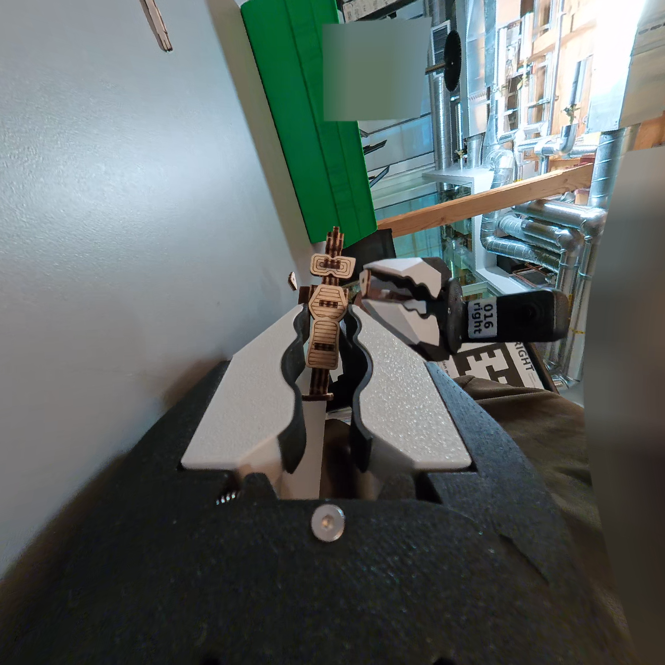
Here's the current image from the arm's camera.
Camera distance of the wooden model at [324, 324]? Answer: 13.7 centimetres.
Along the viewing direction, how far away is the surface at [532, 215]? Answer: 273.8 centimetres.
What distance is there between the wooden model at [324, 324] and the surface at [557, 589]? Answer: 11.0 centimetres.
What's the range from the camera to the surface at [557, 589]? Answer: 4.5 centimetres.
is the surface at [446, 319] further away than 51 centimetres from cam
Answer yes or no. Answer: No.
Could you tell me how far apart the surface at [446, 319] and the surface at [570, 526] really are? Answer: 20.6 centimetres.
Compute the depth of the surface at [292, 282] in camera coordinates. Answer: 27.3 centimetres.
